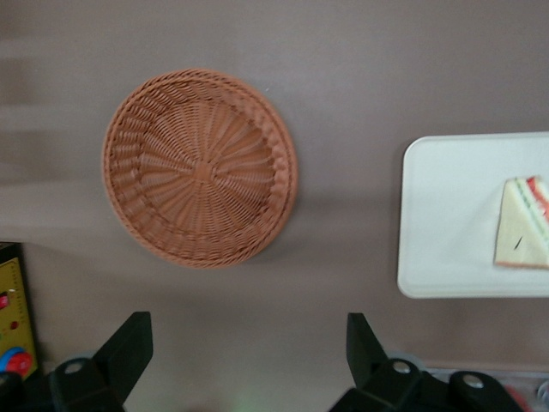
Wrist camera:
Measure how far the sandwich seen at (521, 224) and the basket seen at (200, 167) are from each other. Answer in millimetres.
Roughly 520 millimetres
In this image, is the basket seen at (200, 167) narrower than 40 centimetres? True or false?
True
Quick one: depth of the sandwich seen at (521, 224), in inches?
Roughly 20.7 inches
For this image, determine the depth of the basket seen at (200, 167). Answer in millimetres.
Roughly 530 millimetres
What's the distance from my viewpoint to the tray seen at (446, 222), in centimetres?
Roughly 53.5 centimetres
